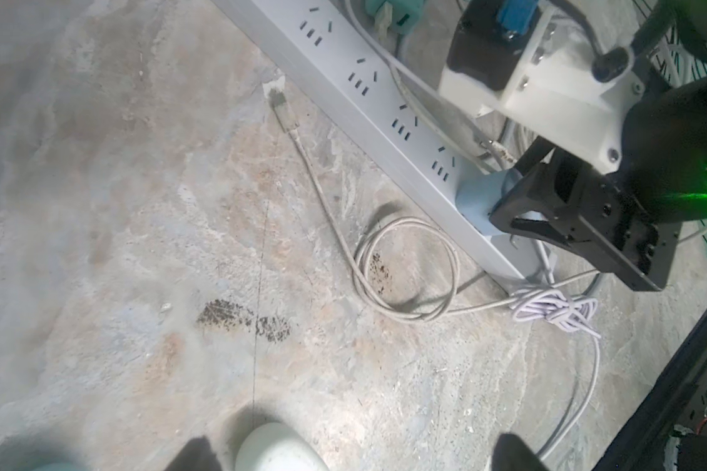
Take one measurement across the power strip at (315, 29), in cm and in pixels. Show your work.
True span ≈ 5.3 cm
Opposite edges: (279, 66), (337, 8)
Span in pixels = √((337 - 279)² + (66 - 8)²) = 82 px
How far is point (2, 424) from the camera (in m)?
0.196
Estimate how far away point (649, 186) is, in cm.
19.3
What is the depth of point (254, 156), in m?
0.273
